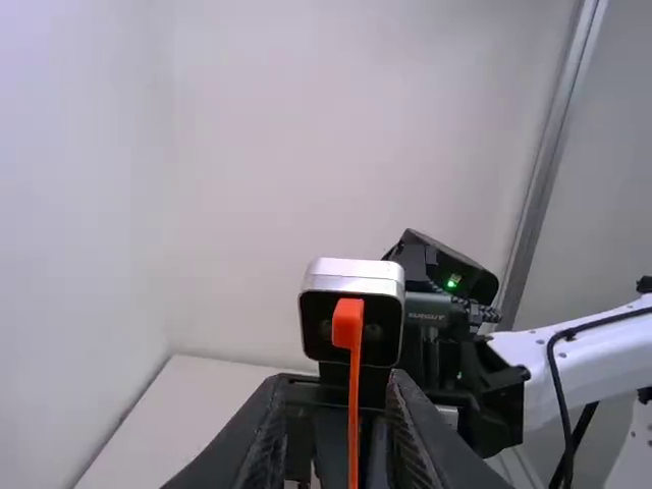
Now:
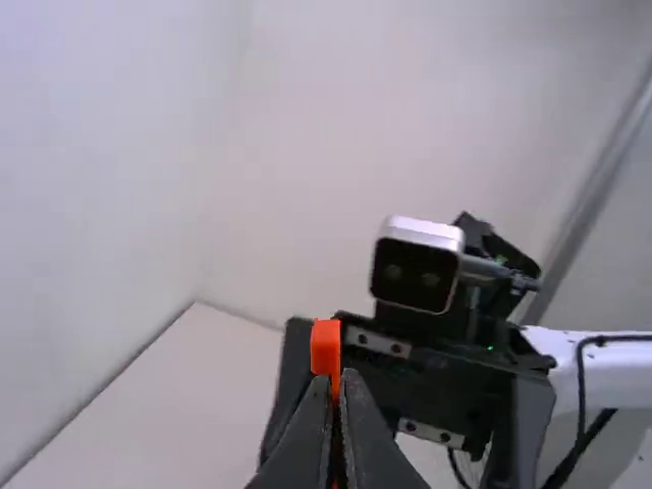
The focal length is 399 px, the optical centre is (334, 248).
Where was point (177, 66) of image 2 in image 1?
[99, 123]
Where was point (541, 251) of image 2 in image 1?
[508, 234]
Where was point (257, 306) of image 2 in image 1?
[238, 345]
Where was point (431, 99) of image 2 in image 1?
[368, 106]
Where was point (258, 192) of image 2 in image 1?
[215, 230]
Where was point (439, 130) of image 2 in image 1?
[383, 136]
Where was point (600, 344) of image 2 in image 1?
[570, 339]
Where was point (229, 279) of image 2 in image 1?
[205, 324]
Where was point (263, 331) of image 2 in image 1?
[249, 370]
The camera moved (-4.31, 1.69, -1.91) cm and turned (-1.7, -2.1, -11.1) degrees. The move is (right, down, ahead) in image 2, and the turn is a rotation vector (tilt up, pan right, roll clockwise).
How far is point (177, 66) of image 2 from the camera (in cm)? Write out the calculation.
Match in image 1: (99, 123)
Lens distortion: small
Corrected for the turn = (99, 123) rotated by (1.7, 2.1, 11.1) degrees = (145, 71)
Disparity in x = 145 - 177 = -32 px
Pixels from centre = 145 - 334 = -189 px
Depth = (focal length * move right - pixels from centre * move ahead) / disparity = (399 * (-4.31) - (-189) * (-1.91)) / (-32) = (-1719.69 - 360.99) / (-32) = -2080.68 / (-32) = 65.0 cm
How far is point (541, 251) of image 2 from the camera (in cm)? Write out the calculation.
Match in image 1: (508, 234)
Lens distortion: small
Corrected for the turn = (508, 234) rotated by (1.7, 2.1, 11.1) degrees = (526, 258)
Disparity in x = 526 - 541 = -15 px
Pixels from centre = 526 - 334 = 192 px
Depth = (focal length * move right - pixels from centre * move ahead) / disparity = (399 * (-4.31) - 192 * (-1.91)) / (-15) = (-1719.69 - (-366.72)) / (-15) = -1352.97 / (-15) = 90.2 cm
